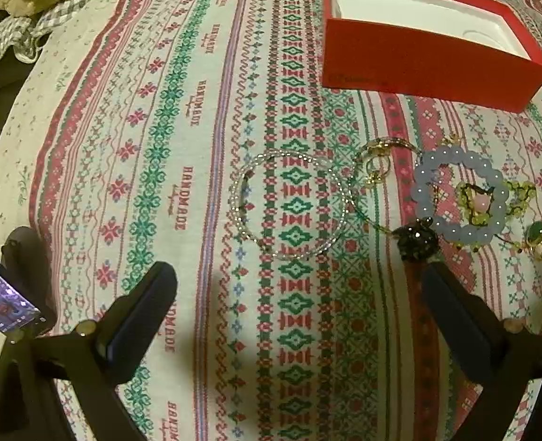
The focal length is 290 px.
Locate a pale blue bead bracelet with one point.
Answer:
[422, 193]

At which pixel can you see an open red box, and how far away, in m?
[427, 67], 0.149 m

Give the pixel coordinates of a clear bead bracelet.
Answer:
(245,216)

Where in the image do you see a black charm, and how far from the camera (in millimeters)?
[417,242], 141 millimeters

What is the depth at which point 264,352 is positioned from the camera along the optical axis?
0.132m

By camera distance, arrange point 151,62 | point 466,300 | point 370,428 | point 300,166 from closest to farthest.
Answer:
point 466,300 → point 370,428 → point 300,166 → point 151,62

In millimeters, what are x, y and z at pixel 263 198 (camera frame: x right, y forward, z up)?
(-4, 163, 12)

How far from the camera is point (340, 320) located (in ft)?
0.445

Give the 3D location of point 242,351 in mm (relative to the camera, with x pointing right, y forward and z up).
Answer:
(-15, 133, -65)

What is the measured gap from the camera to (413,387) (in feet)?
0.396

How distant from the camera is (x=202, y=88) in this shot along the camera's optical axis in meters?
0.192

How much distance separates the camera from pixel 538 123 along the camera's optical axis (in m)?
0.156

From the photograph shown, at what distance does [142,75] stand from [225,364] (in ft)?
0.728

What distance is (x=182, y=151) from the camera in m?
0.179

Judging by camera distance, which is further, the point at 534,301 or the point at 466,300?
the point at 534,301

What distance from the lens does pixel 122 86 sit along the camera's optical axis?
0.697ft

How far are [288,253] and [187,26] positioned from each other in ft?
0.722

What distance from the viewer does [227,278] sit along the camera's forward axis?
0.489 ft

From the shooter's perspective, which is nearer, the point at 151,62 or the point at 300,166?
the point at 300,166

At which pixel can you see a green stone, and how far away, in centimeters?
(539, 235), 12.7 centimeters

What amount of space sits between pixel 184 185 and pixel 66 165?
0.430ft

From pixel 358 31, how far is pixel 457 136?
0.098m
